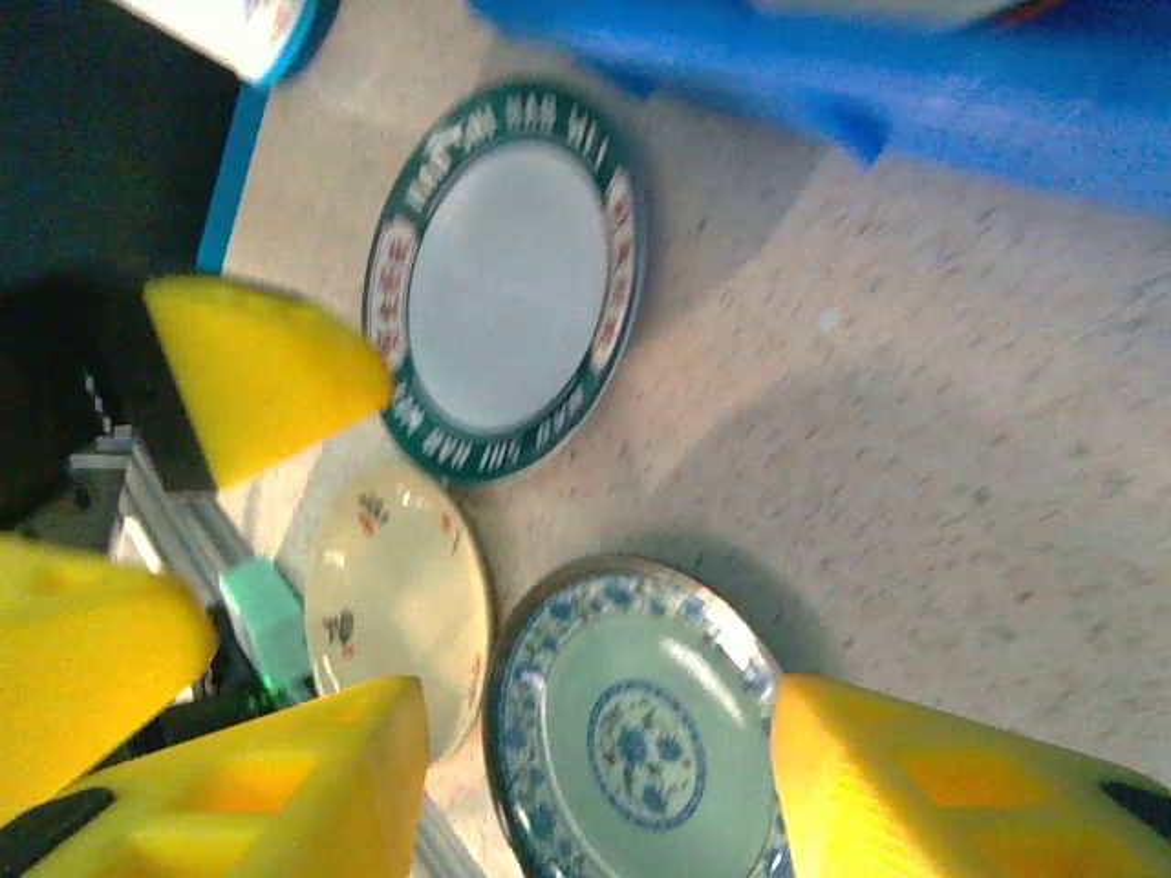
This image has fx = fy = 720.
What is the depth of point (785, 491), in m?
0.24
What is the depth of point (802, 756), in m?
0.08
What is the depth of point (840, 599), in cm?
22.8
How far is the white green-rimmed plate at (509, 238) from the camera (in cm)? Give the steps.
Real span ≈ 17.7 cm
Edge pixels: (452, 481), (552, 84)
Span in the image = √((552 - 452)² + (481 - 84)²) = 409 px
Distance from the camera = focal length · real span / span in the image = 720 · 17.7 / 409 = 31.2 cm
